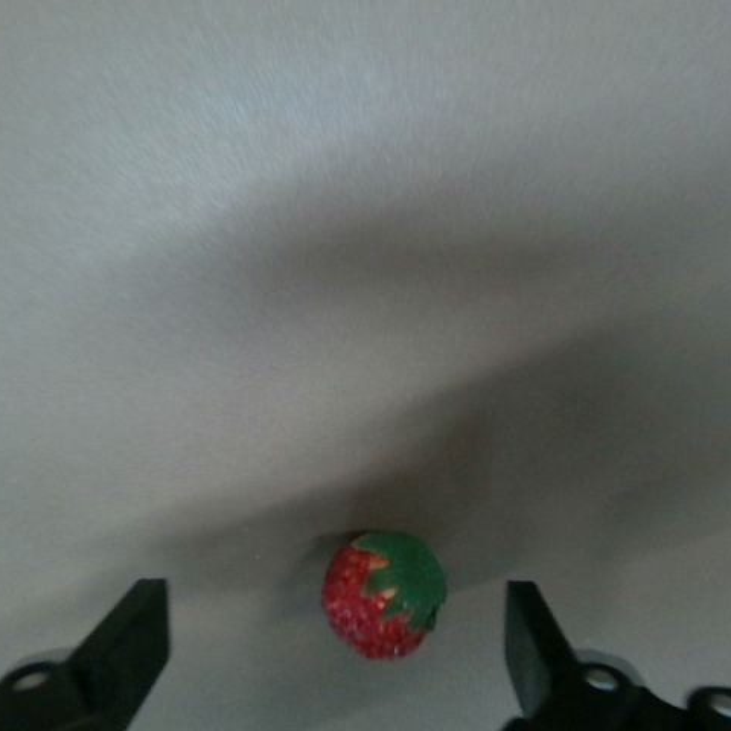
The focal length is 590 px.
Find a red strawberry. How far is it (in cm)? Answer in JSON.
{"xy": [386, 593], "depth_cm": 14.8}
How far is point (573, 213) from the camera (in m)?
0.142
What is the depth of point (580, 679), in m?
0.105
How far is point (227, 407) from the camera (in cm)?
15.7
